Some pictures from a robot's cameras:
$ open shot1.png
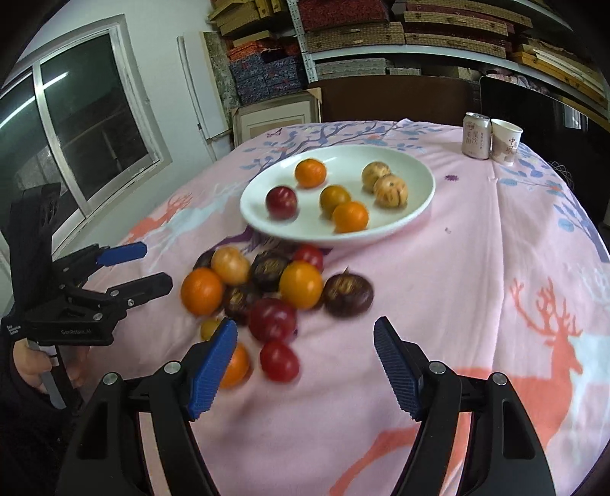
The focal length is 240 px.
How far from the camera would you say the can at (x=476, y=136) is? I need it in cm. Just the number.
32
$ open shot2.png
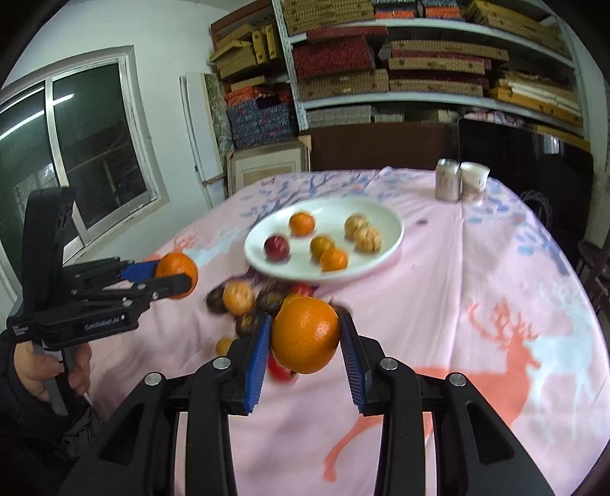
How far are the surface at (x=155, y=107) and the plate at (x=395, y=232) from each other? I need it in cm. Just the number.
154
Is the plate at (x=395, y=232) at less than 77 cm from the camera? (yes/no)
Yes.
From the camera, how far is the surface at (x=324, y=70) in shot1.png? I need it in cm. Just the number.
101
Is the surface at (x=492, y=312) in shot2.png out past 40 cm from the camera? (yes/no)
No.
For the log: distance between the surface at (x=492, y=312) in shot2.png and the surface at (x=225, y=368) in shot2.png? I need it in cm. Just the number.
28
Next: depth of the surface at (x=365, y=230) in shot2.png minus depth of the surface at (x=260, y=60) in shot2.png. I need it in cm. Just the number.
-80
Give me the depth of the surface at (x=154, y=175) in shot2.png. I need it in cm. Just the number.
119
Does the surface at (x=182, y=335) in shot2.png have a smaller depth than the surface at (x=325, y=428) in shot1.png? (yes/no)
No.
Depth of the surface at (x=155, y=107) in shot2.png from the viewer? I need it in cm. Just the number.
100
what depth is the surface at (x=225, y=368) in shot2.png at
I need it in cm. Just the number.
7
